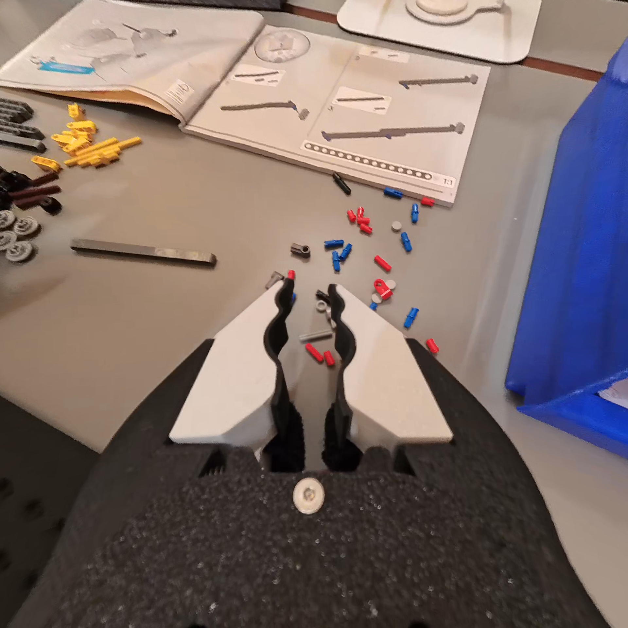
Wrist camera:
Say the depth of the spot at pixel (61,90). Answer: About 26.9 cm
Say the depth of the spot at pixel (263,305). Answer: About 11.3 cm
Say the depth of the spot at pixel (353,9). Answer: About 33.1 cm
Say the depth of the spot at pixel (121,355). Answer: About 18.7 cm
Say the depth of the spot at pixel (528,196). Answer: About 22.9 cm
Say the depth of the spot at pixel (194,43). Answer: About 30.2 cm
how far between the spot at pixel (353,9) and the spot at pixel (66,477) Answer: About 54.0 cm
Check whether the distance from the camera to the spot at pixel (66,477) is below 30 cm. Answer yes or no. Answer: Yes
